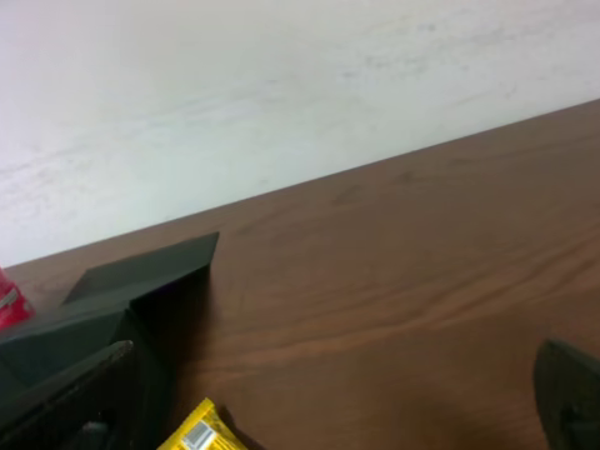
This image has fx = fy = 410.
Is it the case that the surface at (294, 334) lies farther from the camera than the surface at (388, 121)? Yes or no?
no
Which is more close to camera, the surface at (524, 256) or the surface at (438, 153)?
the surface at (524, 256)
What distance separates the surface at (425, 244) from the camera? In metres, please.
~0.404 m
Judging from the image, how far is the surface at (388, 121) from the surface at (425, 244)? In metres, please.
~0.251 m
